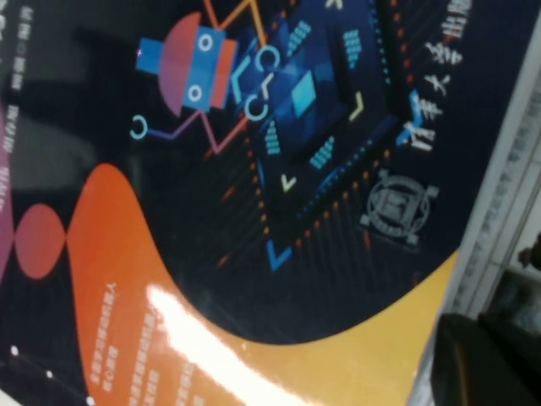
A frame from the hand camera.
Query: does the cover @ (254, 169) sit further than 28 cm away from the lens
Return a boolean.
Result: false
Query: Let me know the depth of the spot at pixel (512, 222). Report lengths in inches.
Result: Roughly 4.9 in.
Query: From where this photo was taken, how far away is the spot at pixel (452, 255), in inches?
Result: Approximately 5.1 in.
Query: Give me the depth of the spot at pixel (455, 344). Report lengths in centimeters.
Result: Looks like 10.1 cm.
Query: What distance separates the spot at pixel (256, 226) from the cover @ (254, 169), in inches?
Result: I get 0.7 in.
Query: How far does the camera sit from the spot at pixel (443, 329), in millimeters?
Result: Roughly 111 mm from the viewpoint.
